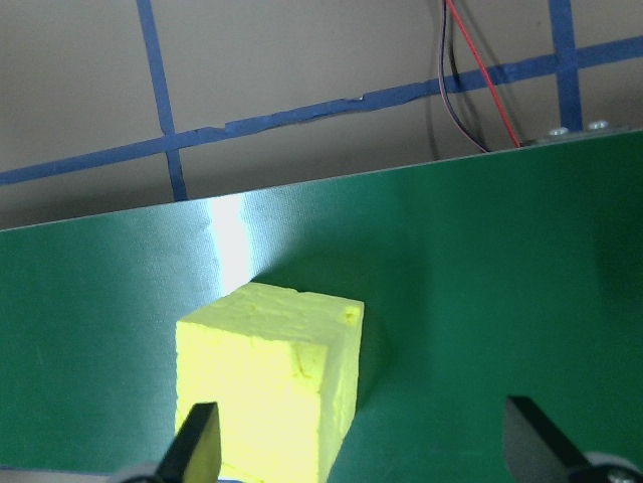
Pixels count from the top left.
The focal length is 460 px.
**Question:** The spot at pixel (570, 307) is it farther from camera than the spot at pixel (453, 74)?
**Answer:** no

**Question:** The spot at pixel (453, 74) from the spot at pixel (570, 307), distance?
**Answer:** about 13.5 centimetres

**Question:** What's the depth of the spot at pixel (502, 363) in this frame?
**Answer:** about 20.0 centimetres

**Question:** please estimate depth for the spot at pixel (83, 97)
**Answer:** about 31.8 centimetres

